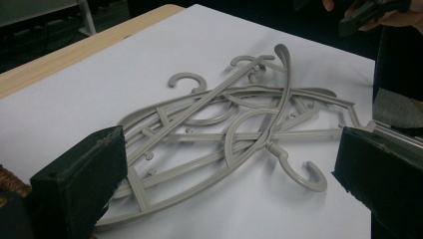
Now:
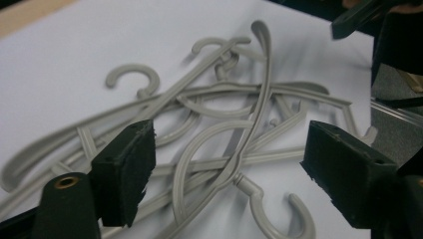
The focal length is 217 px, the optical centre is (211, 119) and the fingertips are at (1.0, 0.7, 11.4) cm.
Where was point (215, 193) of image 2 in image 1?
[254, 152]
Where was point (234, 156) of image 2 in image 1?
[266, 131]
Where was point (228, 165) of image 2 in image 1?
[261, 137]
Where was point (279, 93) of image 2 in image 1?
[297, 94]
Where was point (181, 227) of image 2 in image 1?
[231, 170]
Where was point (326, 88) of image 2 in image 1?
[334, 92]
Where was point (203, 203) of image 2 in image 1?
[245, 157]
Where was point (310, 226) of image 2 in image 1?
[323, 180]
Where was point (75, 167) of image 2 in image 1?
[156, 131]
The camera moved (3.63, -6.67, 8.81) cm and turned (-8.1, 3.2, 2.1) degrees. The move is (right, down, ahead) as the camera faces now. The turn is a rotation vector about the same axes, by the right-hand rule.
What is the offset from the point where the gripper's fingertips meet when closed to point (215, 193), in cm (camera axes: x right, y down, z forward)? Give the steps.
In image 1: (254, 152)
Lens distortion: small
Corrected for the turn = (254, 152) rotated by (8.1, -3.2, -2.1) degrees = (242, 120)
Disparity in y = 120 - 193 = -73 px
Pixels from centre = 120 - 119 = 1 px
Depth = (focal length * move down - pixels from centre * move ahead) / disparity = (217 * (-6.67) - 1 * 8.81) / (-73) = (-1447.39 - 8.81) / (-73) = -1456.2 / (-73) = 19.9 cm
Right of the camera = (x - centre x) * depth / focal length = (215 - 211) * 19.9 / 217 = 0.4 cm
Down from the camera = (y - centre y) * depth / focal length = (193 - 119) * 19.9 / 217 = 6.8 cm
Offset = (right, down, depth) - fingertips = (0.4, 6.8, 19.9) - (1.0, 0.7, 11.4) = (-0.6, 6.1, 8.5) cm
Would closing now pinch that exact spot? no
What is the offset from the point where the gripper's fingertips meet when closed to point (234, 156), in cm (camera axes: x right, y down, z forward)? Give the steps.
In image 1: (266, 131)
Lens distortion: small
Corrected for the turn = (266, 131) rotated by (8.1, -3.2, -2.1) degrees = (253, 99)
Disparity in y = 99 - 156 = -57 px
Pixels from centre = 99 - 119 = -20 px
Depth = (focal length * move down - pixels from centre * move ahead) / disparity = (217 * (-6.67) - (-20) * 8.81) / (-57) = (-1447.39 - (-176.2)) / (-57) = -1271.19 / (-57) = 22.3 cm
Right of the camera = (x - centre x) * depth / focal length = (234 - 211) * 22.3 / 217 = 2.4 cm
Down from the camera = (y - centre y) * depth / focal length = (156 - 119) * 22.3 / 217 = 3.8 cm
Offset = (right, down, depth) - fingertips = (2.4, 3.8, 22.3) - (1.0, 0.7, 11.4) = (1.4, 3.1, 10.9) cm
Would closing now pinch that exact spot? no
